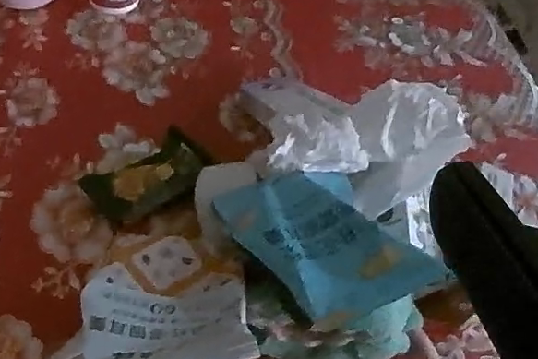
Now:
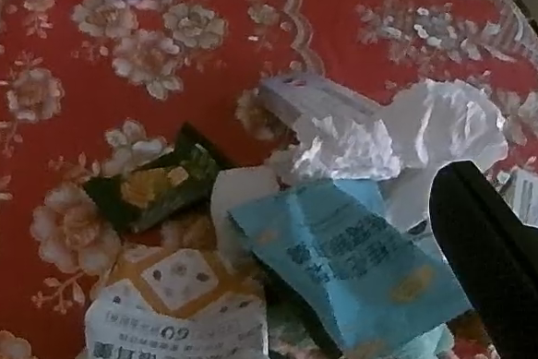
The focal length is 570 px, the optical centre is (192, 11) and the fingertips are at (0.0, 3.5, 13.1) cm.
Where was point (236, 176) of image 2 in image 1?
[218, 171]
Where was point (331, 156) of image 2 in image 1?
[303, 150]
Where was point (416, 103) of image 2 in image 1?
[381, 101]
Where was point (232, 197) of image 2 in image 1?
[213, 189]
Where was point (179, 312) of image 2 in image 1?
[166, 291]
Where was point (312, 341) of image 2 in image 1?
[287, 315]
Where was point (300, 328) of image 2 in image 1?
[276, 304]
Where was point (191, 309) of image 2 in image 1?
[177, 288]
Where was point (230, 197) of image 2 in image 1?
[211, 188]
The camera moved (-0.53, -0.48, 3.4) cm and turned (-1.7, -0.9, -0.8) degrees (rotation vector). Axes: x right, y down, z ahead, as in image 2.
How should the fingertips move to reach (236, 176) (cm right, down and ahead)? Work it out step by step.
In image 1: (218, 171)
Lens distortion: small
With the camera's turn undone = (218, 171) rotated by (1.7, 0.9, 0.8) degrees = (225, 153)
Parallax in y = 153 - 176 = -23 px
Pixels from centre = 153 - 11 = 142 px
Depth = (focal length * move down - pixels from centre * move ahead) / parallax = (570 * (-0.48) - 142 * 3.4) / (-23) = (-273.6 - 482.8) / (-23) = -756.4 / (-23) = 32.9 cm
Right of the camera ≈ 2.6 cm
Down from the camera ≈ 9.8 cm
From the fingertips = (right, down, depth) - fingertips = (2.6, 9.8, 32.9) - (0.0, 3.5, 13.1) = (2.6, 6.3, 19.8) cm
Is that point where the fingertips would close? no
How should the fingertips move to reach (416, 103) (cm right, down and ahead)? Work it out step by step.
In image 1: (381, 101)
Lens distortion: too large to triangulate
Estimated depth ≈ 30.5 cm
Right of the camera ≈ 12.8 cm
Down from the camera ≈ 5.3 cm
From the fingertips = (right, down, depth) - fingertips = (12.8, 5.3, 30.5) - (0.0, 3.5, 13.1) = (12.8, 1.8, 17.4) cm
Is that point where the fingertips would close? no
